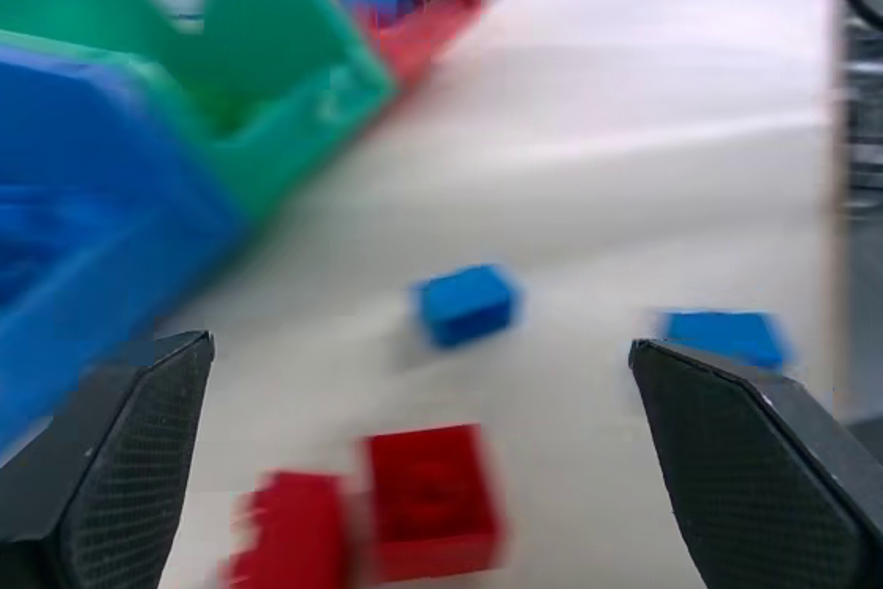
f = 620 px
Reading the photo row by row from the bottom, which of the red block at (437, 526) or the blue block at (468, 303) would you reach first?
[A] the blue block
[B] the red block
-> [B]
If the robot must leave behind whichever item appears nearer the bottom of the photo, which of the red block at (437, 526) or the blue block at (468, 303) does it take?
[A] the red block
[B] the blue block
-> [B]
